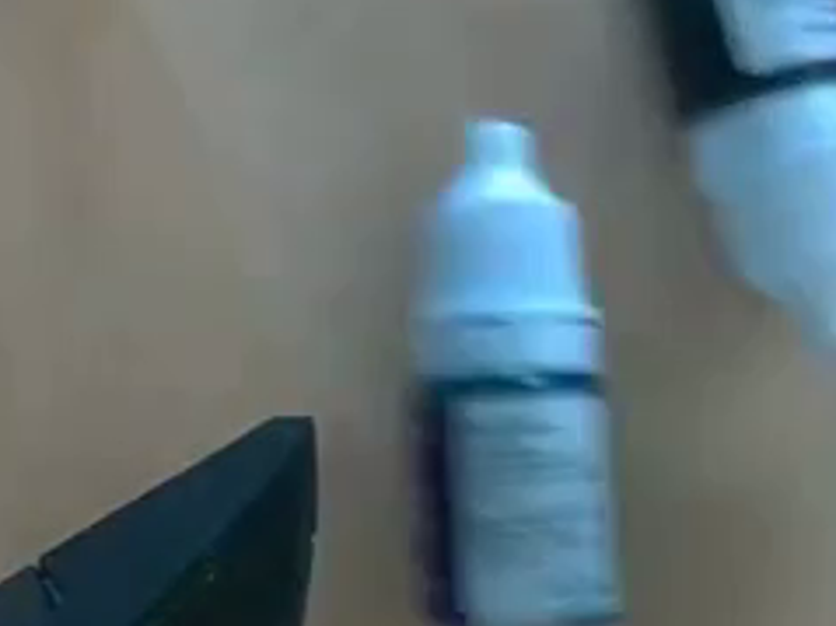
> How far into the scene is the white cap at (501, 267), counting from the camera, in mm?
106 mm
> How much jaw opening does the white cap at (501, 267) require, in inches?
0.6 in
